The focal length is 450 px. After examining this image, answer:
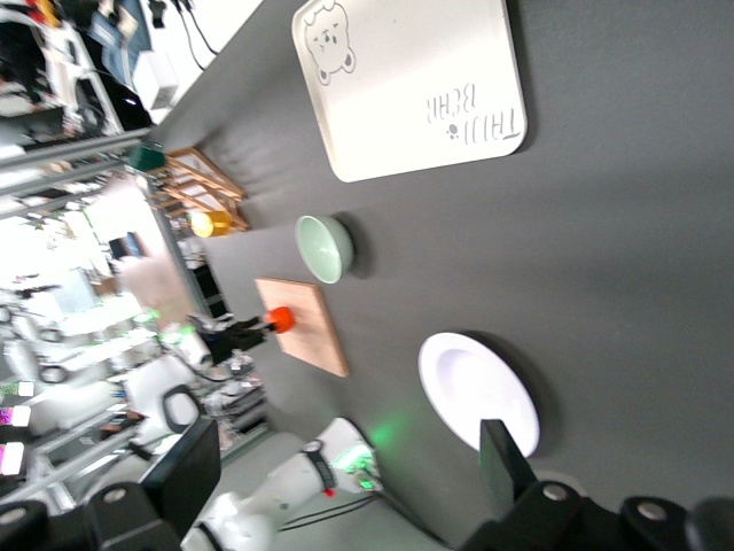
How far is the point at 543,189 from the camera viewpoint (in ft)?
1.586

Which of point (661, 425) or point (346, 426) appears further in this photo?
point (346, 426)

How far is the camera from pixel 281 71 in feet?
2.563

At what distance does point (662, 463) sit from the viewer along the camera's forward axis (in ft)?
1.655

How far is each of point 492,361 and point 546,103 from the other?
0.335m

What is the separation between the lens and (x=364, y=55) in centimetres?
60.8

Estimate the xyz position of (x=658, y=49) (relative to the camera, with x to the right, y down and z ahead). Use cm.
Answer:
(23.3, -18.4, 35.5)

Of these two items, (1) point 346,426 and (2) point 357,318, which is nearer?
(2) point 357,318

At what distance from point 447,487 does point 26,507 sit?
94.0cm

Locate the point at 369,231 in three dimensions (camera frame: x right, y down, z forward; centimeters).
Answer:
(-0.2, -7.9, 76.6)

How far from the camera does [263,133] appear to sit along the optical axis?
924mm

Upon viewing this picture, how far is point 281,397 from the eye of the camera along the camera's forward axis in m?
1.600

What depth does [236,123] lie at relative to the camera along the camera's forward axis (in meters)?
0.999

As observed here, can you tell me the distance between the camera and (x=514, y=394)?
61.6cm

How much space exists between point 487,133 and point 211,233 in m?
0.856

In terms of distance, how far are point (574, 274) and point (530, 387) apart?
0.654ft

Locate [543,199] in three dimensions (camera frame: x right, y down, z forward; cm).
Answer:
(19.0, -8.6, 48.8)

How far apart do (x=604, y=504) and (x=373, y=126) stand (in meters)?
0.618

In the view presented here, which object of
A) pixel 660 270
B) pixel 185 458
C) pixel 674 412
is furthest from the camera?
pixel 674 412

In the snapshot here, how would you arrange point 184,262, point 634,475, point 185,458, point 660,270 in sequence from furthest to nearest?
point 184,262
point 634,475
point 660,270
point 185,458

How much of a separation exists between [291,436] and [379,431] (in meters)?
0.685

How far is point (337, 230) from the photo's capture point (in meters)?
0.798

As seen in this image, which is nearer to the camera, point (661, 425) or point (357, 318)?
point (661, 425)
